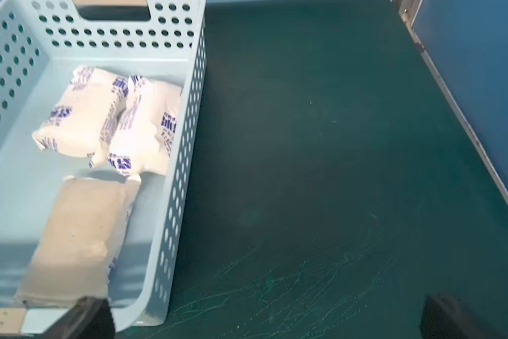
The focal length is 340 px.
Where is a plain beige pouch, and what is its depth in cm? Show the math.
Position in the image: (82, 239)
Endpoints: (44, 230), (119, 252)
Apparent span = sqrt((119 - 44)^2 + (252 - 230)^2) = 78 px
Actual span ≈ 5.6 cm
Depth = focal length * actual span / apparent span = 340 * 5.6 / 78 = 24.4 cm
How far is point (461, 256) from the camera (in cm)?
28.9
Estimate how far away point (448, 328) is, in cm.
8.5
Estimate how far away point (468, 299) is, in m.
0.27
